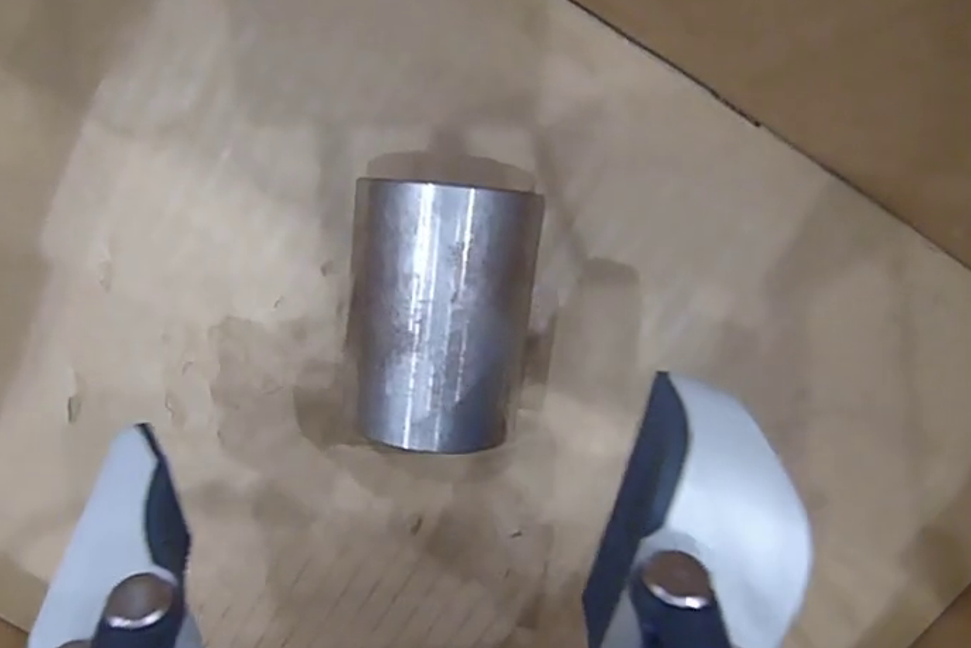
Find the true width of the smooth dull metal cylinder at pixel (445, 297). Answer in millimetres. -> 38
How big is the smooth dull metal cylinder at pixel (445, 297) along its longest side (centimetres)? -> 6.7
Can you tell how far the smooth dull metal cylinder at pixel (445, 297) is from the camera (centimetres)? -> 13.2
